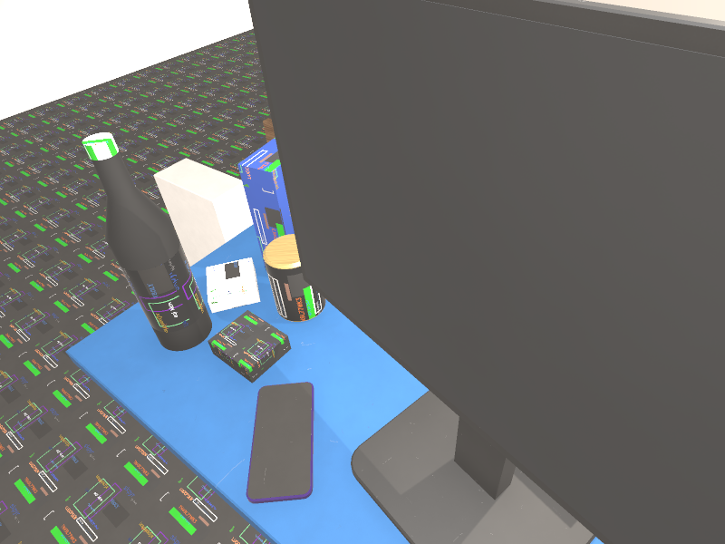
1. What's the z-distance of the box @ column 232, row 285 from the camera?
73.2 cm
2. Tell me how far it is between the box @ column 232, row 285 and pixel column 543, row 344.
53.0 cm
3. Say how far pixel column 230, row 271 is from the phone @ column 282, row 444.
31.0 cm
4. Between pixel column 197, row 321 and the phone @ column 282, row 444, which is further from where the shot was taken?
Pixel column 197, row 321
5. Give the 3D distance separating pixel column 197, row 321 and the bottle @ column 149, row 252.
13.6 cm
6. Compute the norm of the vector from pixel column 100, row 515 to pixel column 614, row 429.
159.6 cm
